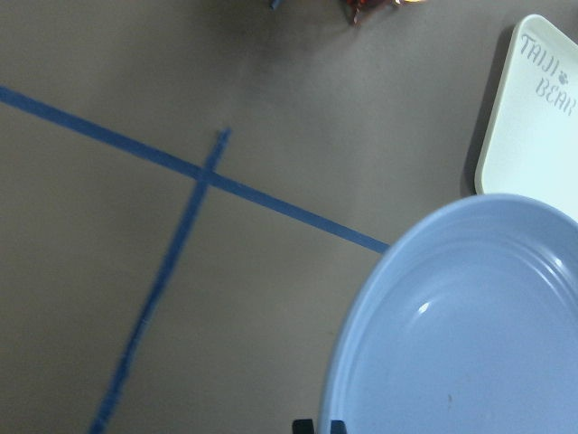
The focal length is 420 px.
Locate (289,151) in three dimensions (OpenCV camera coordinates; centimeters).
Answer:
(0.0, -5.5, 33.7)

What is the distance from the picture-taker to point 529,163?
0.45m

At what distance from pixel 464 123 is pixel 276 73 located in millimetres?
199

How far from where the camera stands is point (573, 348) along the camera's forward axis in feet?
0.69

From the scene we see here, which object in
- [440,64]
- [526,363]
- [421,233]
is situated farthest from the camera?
[440,64]

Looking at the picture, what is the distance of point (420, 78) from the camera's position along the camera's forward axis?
1.285 ft

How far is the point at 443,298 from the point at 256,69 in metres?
0.22

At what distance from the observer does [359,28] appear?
1.200 feet

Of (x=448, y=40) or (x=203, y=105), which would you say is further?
(x=448, y=40)

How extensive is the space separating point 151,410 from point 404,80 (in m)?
0.34

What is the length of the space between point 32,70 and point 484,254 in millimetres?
289

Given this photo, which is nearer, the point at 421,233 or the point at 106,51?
the point at 421,233

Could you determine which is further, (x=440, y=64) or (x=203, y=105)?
(x=440, y=64)

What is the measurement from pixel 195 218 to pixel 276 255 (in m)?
0.07

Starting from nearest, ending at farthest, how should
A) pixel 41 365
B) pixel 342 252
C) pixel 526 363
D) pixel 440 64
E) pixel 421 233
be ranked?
pixel 421 233
pixel 526 363
pixel 41 365
pixel 342 252
pixel 440 64

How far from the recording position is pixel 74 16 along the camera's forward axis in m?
0.28

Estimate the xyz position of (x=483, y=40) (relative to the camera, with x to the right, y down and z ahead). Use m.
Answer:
(0.197, -0.182, 0.425)

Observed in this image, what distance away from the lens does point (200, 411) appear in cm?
30.6

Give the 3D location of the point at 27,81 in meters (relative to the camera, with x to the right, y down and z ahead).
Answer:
(-0.167, -0.088, 0.266)

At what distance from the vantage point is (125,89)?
0.949 ft

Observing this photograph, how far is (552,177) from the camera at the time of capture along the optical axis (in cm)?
45.9

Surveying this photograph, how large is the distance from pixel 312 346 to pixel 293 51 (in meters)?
0.24

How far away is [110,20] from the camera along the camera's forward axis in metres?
0.29
